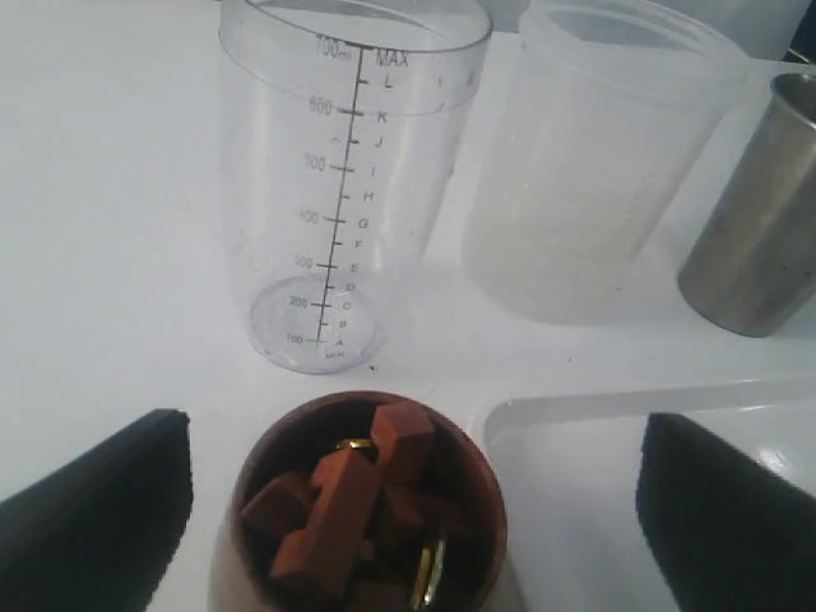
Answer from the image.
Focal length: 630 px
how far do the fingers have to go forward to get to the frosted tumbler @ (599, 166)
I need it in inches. 6.6 in.
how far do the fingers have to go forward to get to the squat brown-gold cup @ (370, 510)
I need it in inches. 0.8 in.
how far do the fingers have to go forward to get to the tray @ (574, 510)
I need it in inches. 3.9 in.
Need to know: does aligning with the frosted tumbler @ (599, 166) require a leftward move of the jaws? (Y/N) N.
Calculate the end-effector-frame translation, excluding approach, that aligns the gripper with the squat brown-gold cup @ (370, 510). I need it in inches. Left 0.4 in and down 1.2 in.
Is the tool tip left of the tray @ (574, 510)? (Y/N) Y.
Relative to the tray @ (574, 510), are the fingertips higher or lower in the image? Higher.
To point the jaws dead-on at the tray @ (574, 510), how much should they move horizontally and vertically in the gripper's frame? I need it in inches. Right 2.5 in and down 4.0 in.
